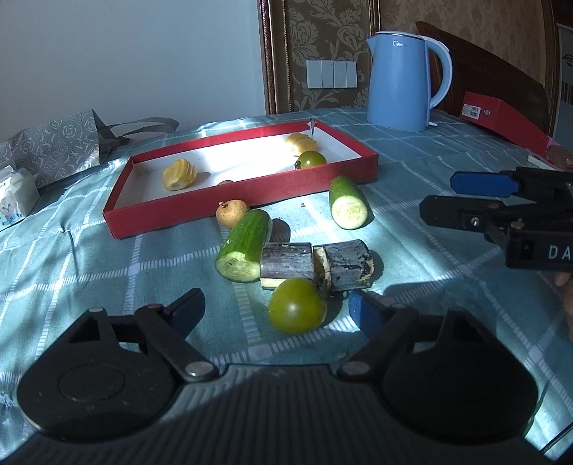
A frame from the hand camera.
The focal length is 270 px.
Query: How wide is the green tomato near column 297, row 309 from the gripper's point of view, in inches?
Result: 1.2 inches
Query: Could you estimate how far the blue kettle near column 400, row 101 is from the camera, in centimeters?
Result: 49.0 centimeters
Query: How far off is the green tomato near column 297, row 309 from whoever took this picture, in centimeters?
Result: 13.2 centimeters
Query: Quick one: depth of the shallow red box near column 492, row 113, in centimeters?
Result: 49.8 centimeters
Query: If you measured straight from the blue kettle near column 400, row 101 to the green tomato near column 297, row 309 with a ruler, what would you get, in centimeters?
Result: 54.3 centimeters
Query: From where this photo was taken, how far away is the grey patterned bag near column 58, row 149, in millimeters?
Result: 382 millimeters
